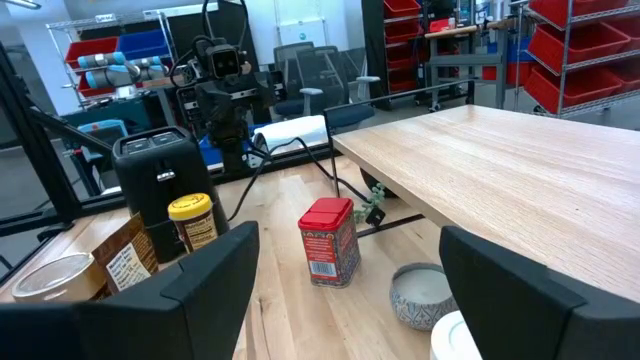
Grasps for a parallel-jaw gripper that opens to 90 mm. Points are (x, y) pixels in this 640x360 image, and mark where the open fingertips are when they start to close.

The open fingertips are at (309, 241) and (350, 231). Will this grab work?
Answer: No

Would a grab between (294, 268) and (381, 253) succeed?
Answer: No

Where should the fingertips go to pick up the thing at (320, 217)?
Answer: [[291, 242], [367, 226]]

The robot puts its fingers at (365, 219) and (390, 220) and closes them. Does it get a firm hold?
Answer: Yes

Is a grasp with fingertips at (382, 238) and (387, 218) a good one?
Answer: No

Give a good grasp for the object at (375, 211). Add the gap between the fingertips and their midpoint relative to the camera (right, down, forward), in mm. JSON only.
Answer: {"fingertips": [[359, 219], [394, 222]], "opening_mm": 52, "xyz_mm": [80, 56, 468]}

